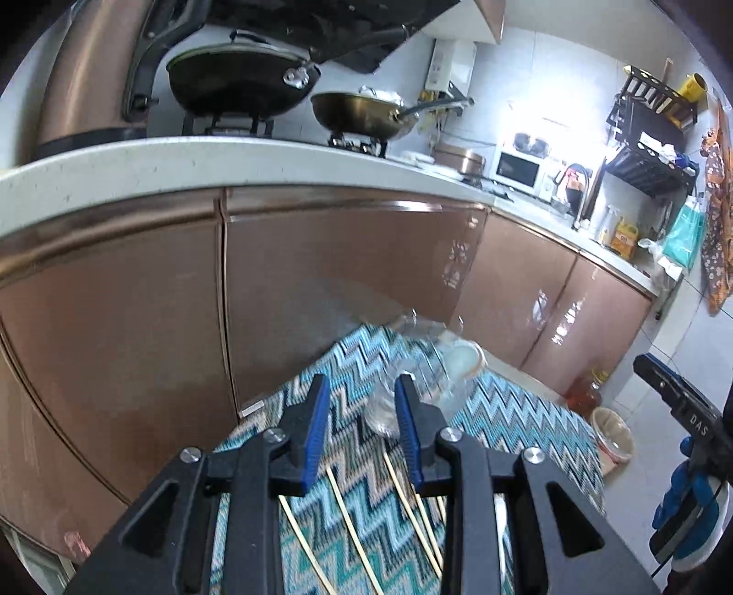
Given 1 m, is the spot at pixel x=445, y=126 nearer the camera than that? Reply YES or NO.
NO
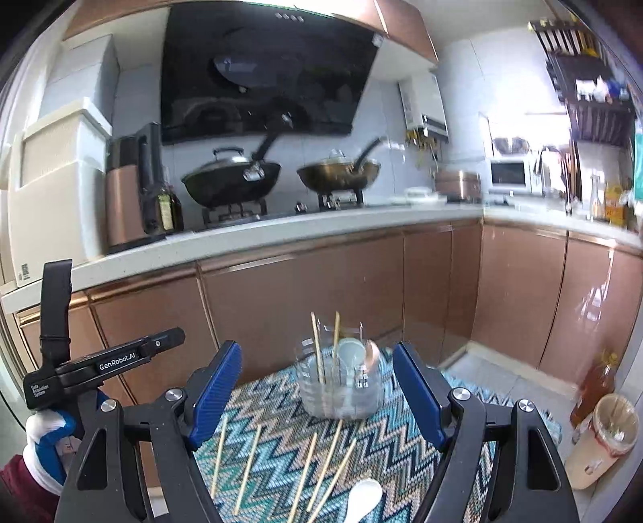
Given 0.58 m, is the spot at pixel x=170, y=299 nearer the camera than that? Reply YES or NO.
YES
